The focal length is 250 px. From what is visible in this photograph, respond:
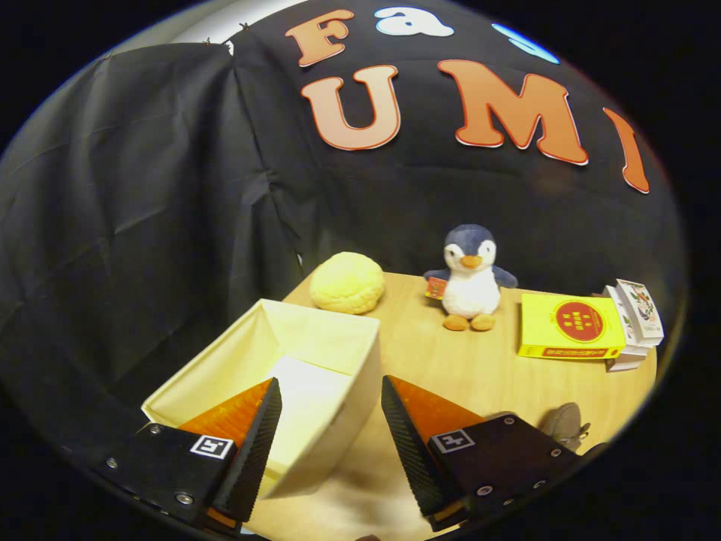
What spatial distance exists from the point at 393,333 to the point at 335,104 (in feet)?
2.40

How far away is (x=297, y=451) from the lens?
254 millimetres

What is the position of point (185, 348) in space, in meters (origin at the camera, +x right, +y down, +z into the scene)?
(-0.562, 0.289, 0.615)

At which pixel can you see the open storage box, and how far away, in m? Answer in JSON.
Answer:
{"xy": [329, 343], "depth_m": 0.344}

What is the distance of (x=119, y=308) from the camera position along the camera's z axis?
399mm

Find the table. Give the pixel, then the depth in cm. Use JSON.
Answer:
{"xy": [441, 368], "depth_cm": 38.9}

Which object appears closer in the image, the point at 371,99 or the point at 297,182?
the point at 371,99

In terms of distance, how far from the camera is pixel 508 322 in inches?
17.94

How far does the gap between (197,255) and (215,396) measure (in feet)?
1.81

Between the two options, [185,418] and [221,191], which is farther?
[221,191]

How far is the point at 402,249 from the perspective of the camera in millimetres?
799

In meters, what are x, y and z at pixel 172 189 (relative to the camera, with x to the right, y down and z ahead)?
(-0.524, -0.278, 0.517)

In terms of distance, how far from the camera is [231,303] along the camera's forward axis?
826 mm

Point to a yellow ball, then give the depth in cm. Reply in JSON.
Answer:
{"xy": [348, 282], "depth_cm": 49.4}

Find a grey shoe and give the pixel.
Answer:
[563,425]

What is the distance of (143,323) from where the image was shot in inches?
18.62

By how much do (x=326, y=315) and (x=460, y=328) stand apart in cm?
29.1

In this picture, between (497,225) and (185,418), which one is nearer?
(185,418)

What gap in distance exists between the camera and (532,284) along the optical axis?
60.1 cm

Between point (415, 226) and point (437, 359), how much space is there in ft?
1.51

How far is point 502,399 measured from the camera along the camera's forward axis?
0.30 m
